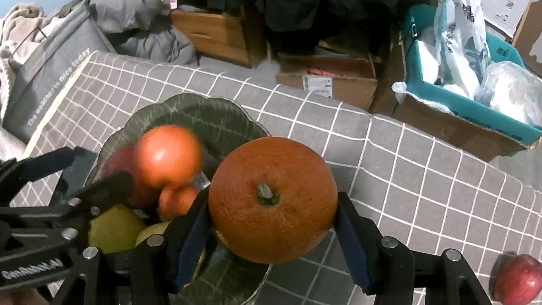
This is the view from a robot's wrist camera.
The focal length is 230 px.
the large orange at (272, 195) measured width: 56 mm.
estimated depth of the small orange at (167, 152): 191 mm.
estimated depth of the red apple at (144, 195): 207 mm.
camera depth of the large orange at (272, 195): 88 mm.
